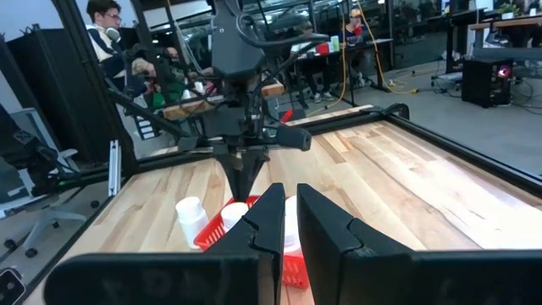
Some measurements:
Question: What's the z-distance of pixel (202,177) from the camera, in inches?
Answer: 25.9 in

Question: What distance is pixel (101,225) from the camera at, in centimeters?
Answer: 53.8 cm

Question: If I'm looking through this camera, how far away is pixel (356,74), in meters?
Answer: 4.881 m

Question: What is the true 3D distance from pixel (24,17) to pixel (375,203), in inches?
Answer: 180.5 in

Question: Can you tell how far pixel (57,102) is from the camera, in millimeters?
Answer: 2945 mm

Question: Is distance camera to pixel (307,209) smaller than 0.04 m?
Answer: no

